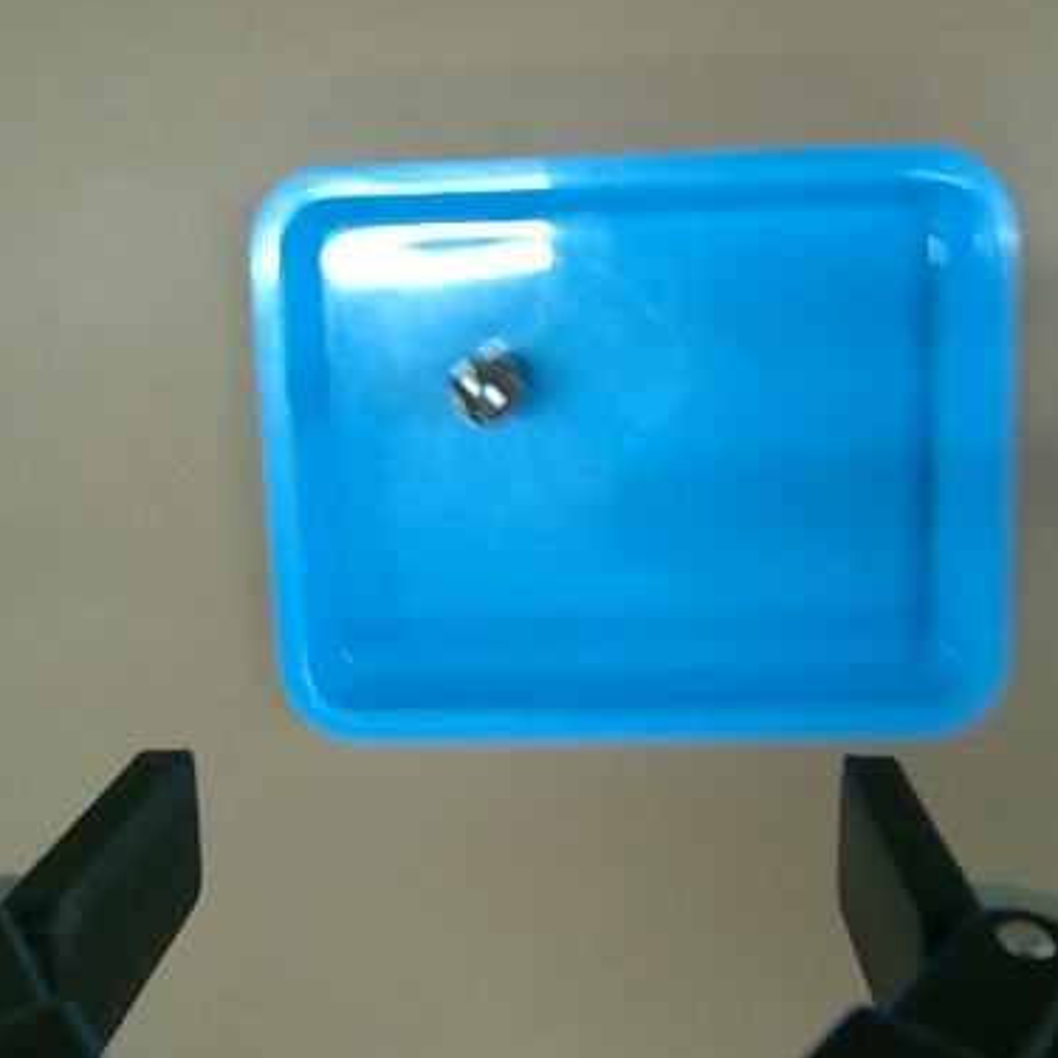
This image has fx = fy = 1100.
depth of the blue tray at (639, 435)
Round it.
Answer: Depth: 52 cm.
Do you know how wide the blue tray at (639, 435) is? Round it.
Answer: Somewhere near 33 cm.
